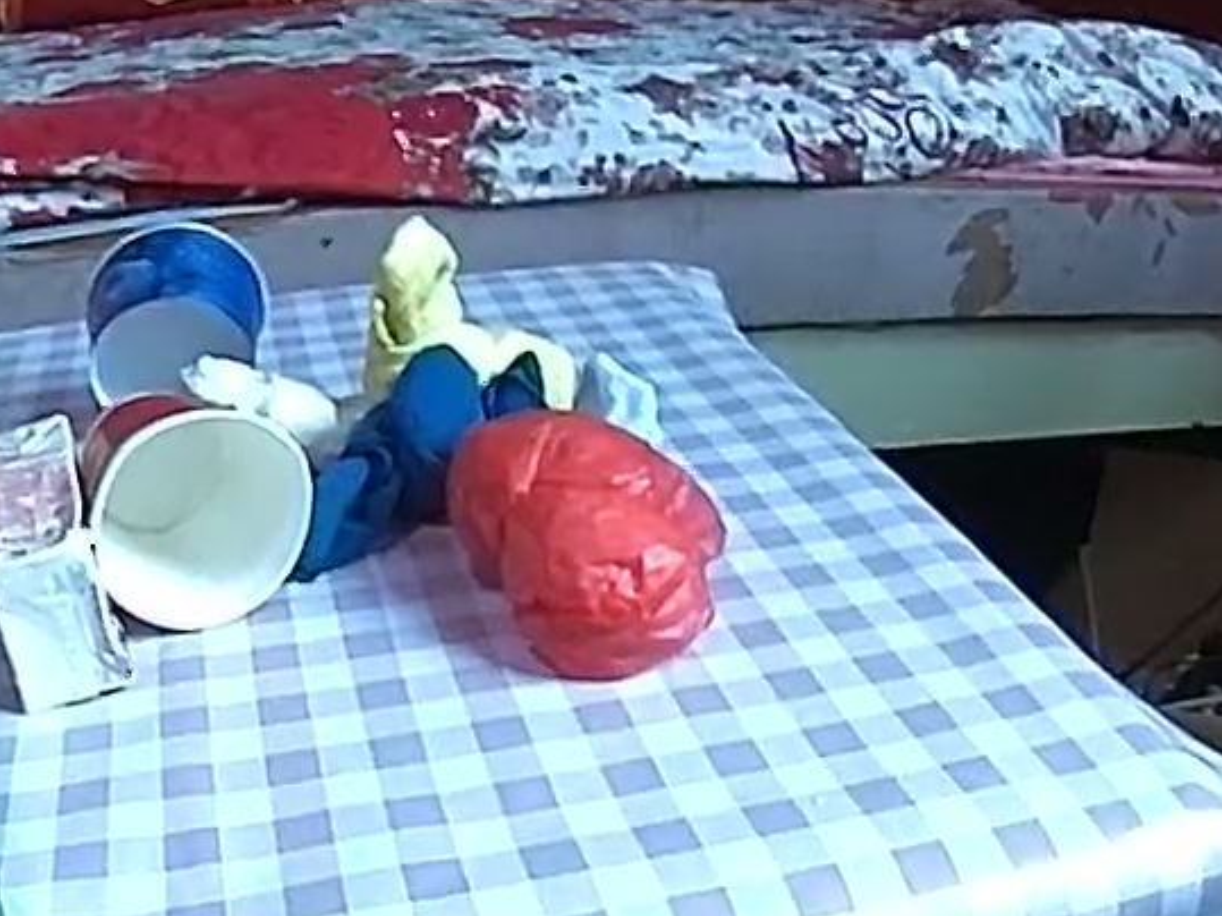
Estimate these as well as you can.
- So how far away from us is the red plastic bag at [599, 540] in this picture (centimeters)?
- 40.3 cm.
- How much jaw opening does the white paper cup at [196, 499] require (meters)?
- 0.070 m.
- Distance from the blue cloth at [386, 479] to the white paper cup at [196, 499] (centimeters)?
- 7.6 cm.
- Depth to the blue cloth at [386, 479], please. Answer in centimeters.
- 47.5 cm.
